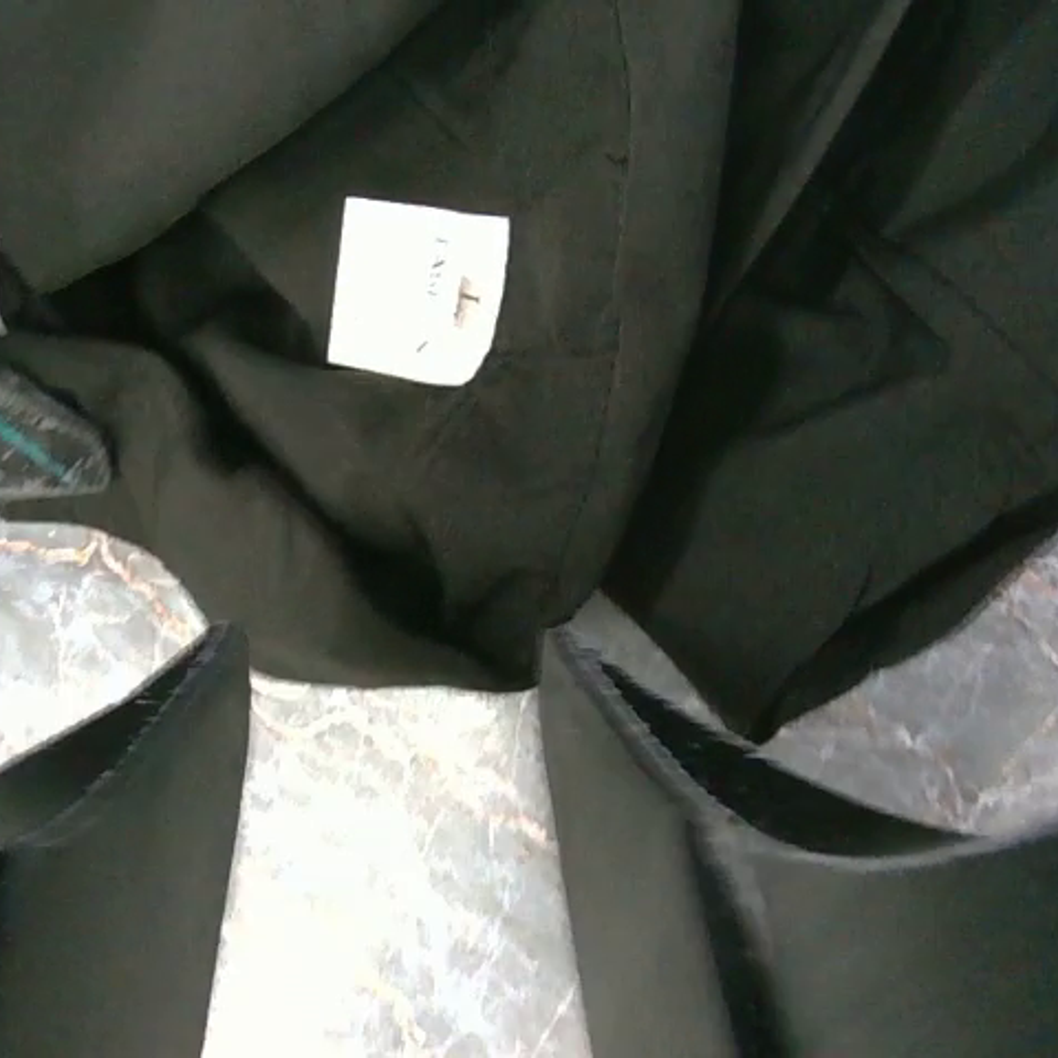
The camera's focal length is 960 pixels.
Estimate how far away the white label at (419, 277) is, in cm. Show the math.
Physical size ≈ 2.8 cm
Opposite edges: (407, 377), (429, 208)
Apparent size = sqrt((429 - 407)^2 + (377 - 208)^2) = 170 px
Depth = focal length * physical size / apparent size = 960 * 2.8 / 170 = 15.8 cm
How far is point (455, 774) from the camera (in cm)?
18.4
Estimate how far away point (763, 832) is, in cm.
6.9
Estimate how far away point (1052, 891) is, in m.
0.036
